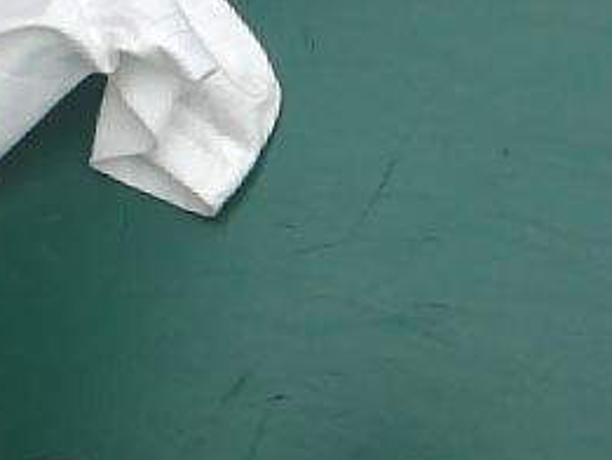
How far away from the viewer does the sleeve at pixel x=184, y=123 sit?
37.9 centimeters.

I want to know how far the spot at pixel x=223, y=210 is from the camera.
37.8 centimeters.

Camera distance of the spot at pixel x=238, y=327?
36.8 centimeters.

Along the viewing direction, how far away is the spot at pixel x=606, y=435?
35.3 centimeters.

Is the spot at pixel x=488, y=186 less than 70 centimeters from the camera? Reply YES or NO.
YES.

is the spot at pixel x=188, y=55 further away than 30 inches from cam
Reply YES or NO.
NO.

